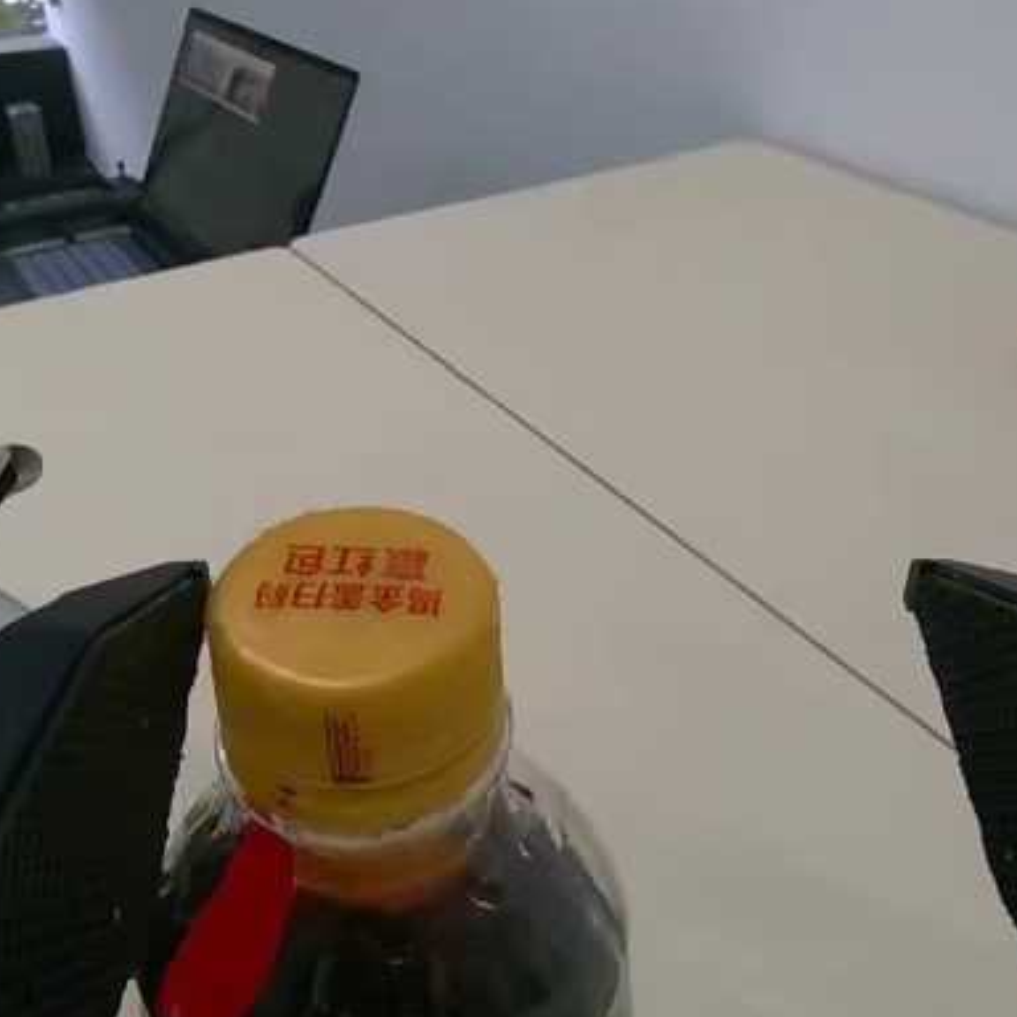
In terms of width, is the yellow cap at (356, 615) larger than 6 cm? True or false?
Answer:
false
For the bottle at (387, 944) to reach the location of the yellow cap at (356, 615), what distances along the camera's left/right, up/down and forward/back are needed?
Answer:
0.2 cm left, 3.5 cm up, 1.3 cm back
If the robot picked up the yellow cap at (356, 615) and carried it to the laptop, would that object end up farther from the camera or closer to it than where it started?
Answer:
farther
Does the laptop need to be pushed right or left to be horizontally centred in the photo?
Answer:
right
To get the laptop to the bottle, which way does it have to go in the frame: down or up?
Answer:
down
